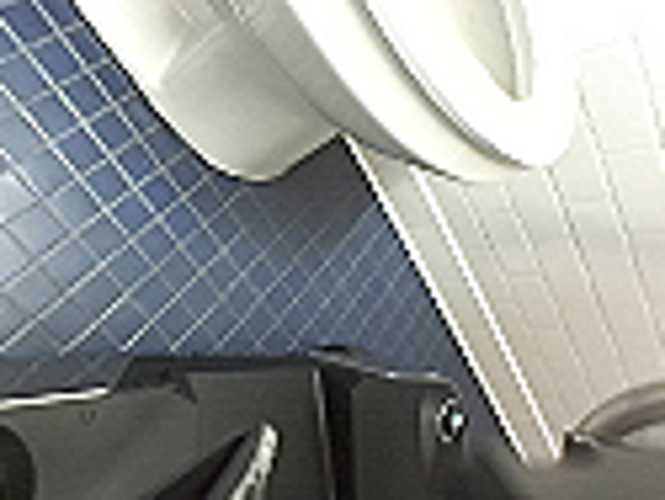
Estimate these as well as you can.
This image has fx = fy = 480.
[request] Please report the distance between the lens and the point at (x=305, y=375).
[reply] Depth: 57 centimeters.
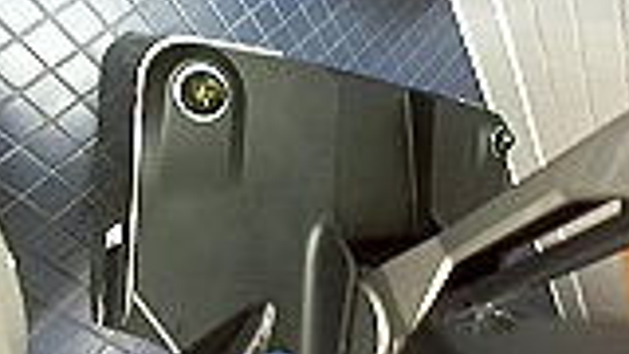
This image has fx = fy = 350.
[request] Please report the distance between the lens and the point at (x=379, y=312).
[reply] Depth: 38 centimeters.
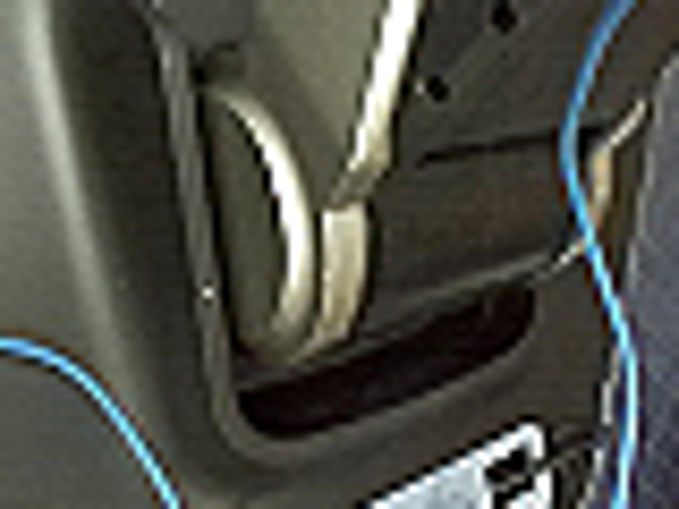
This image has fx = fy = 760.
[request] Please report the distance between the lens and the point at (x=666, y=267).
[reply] Depth: 119 centimeters.
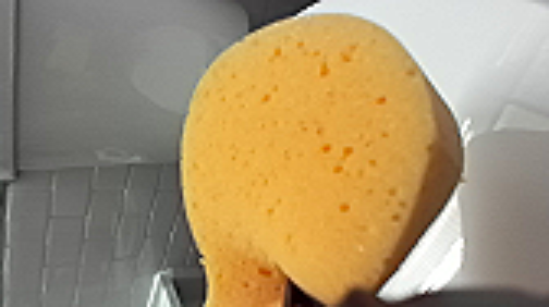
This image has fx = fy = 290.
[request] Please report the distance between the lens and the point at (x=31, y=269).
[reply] Depth: 72 centimeters.
